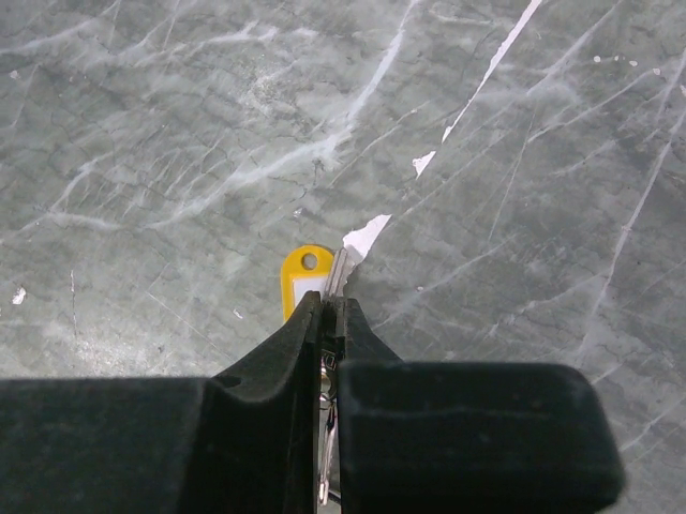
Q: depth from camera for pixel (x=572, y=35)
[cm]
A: Approximately 15.7 cm.
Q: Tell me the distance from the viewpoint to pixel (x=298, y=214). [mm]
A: The depth is 159 mm.
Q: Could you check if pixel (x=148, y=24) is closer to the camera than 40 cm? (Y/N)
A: Y.
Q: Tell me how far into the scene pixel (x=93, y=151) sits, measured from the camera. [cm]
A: Approximately 16.5 cm.
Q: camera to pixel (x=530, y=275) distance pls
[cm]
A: Looks like 15.4 cm.
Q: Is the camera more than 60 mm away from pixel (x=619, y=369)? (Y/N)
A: Y.
